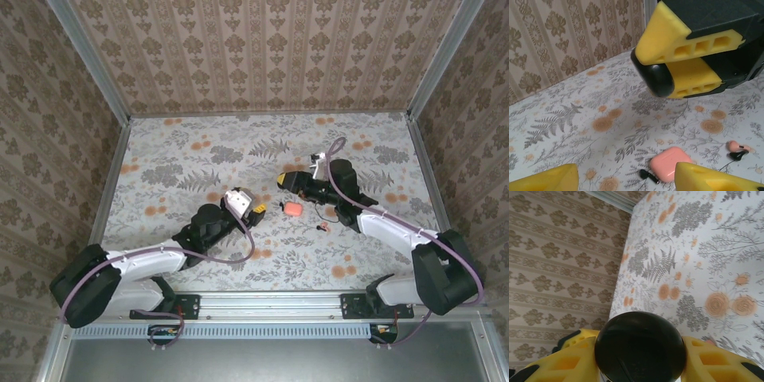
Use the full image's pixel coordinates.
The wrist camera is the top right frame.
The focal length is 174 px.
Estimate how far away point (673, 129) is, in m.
0.340
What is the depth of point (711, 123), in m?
0.339
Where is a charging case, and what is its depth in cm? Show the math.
Location: (670, 162)
Endpoints: (656, 175), (683, 151)
Span in pixels = sqrt((683 - 656)^2 + (175 - 151)^2) = 36 px
True span ≈ 5.8 cm
Depth = focal length * true span / span in pixels = 174 * 5.8 / 36 = 28.0 cm
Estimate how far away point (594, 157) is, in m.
0.309
